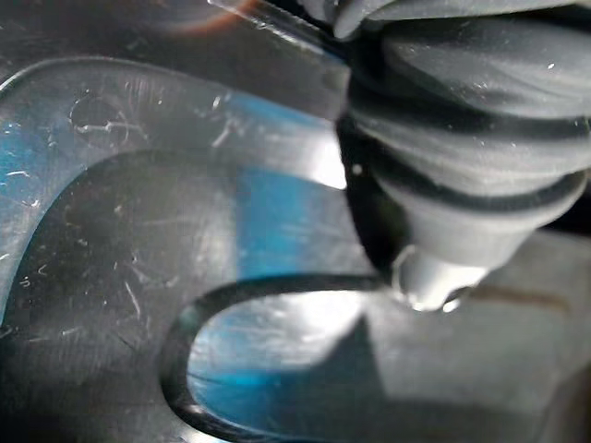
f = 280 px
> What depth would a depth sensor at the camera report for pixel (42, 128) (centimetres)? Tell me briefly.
It's about 6.6 centimetres away.
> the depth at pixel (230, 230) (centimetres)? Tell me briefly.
Roughly 9.1 centimetres.
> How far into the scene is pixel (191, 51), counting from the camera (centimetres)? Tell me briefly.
Its depth is about 7.3 centimetres.
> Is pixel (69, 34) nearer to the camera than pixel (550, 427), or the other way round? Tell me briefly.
Pixel (69, 34), I think.
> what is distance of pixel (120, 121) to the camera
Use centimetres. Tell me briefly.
Somewhere near 7.5 centimetres.
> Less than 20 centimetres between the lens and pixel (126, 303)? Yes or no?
Yes
